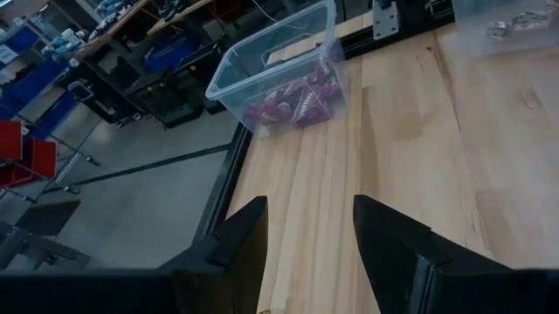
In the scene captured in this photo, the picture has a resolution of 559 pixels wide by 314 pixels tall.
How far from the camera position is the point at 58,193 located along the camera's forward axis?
3.587 m

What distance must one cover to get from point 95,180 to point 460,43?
3.721 metres

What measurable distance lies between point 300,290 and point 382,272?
0.312 m

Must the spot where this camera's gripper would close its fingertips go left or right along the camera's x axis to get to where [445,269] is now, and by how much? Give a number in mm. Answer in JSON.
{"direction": "right", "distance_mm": 23}

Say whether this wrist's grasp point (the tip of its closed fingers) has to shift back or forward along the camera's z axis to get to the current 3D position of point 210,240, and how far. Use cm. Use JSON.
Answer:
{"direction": "back", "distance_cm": 3.9}

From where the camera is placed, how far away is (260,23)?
2984mm

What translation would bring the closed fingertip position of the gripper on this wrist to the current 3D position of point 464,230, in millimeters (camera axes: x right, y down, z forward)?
(193, 60, 201)

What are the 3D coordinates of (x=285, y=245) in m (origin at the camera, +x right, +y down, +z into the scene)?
(0.006, 0.127, 0.417)

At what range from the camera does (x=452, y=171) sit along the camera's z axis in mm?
357

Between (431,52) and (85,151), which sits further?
(85,151)

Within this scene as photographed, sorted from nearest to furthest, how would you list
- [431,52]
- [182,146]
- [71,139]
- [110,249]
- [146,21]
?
[431,52] → [110,249] → [182,146] → [146,21] → [71,139]

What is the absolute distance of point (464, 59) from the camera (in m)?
0.461

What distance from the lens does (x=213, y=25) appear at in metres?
3.492

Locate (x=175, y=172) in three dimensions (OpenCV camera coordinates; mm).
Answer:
(-920, 111, 2444)

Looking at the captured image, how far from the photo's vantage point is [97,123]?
4615 mm

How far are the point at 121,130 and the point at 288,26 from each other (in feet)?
13.016

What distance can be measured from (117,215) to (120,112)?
1777 mm

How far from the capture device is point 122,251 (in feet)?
6.916

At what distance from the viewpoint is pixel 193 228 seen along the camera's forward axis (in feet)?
6.131

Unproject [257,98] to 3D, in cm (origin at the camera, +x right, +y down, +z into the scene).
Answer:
(-4.4, -11.2, 51.6)

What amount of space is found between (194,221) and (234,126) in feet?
2.907

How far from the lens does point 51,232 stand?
2.964 meters

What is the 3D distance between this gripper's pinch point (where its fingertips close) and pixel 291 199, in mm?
359

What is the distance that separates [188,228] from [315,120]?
1615 millimetres

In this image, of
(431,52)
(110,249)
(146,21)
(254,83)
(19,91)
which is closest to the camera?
(254,83)

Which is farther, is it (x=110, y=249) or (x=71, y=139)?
(x=71, y=139)

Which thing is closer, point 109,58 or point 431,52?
point 431,52
